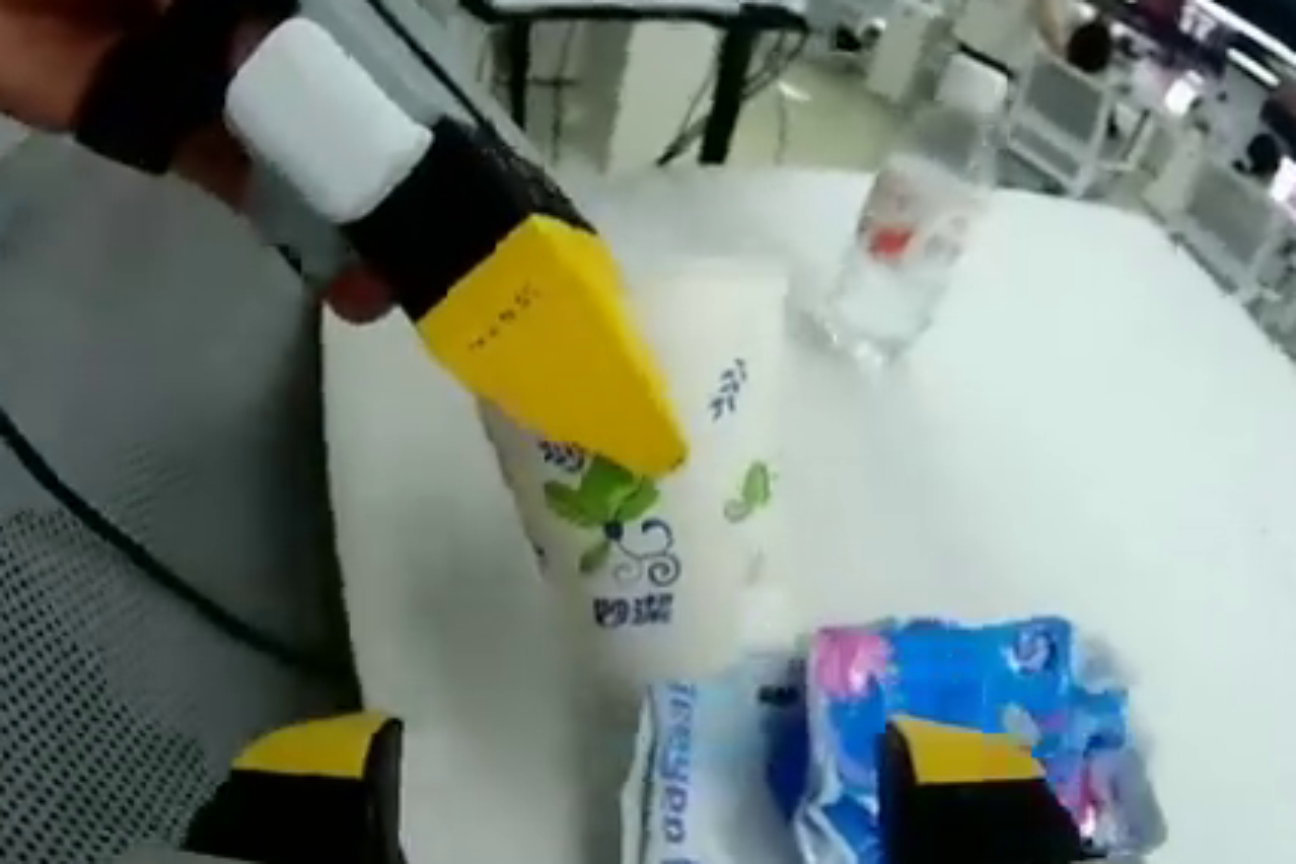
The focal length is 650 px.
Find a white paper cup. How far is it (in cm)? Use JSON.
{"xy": [658, 561], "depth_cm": 12.1}
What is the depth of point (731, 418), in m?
0.121
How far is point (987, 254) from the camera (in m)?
0.503
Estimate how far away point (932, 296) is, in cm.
31.3
